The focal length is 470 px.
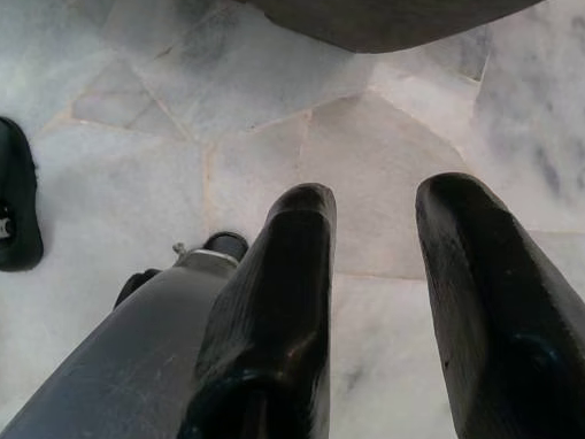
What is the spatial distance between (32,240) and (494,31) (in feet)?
2.22

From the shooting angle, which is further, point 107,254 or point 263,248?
point 107,254

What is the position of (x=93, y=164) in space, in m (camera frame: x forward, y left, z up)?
(0.601, 0.252, 0.070)

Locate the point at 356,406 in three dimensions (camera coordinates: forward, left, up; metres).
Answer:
(0.663, -0.092, -0.265)

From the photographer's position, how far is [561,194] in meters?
0.67

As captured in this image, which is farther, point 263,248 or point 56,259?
point 56,259

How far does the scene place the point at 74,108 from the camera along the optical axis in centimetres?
59.2

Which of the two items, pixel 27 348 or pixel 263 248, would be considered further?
pixel 27 348

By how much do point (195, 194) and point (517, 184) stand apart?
456mm

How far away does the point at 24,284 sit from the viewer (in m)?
0.61

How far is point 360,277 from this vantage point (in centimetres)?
63.9

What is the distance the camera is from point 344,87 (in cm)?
61.3

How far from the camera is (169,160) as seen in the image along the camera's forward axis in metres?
0.61

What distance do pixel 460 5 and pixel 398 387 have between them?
54.0 cm

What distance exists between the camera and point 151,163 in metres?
0.60

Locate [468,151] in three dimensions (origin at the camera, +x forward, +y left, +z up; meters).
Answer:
(0.639, -0.249, 0.097)

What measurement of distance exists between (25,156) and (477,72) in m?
0.60

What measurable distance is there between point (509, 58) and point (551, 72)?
0.07 meters

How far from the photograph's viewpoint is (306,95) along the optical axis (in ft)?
2.00

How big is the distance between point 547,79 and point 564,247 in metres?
0.25

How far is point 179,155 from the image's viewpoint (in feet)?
1.99
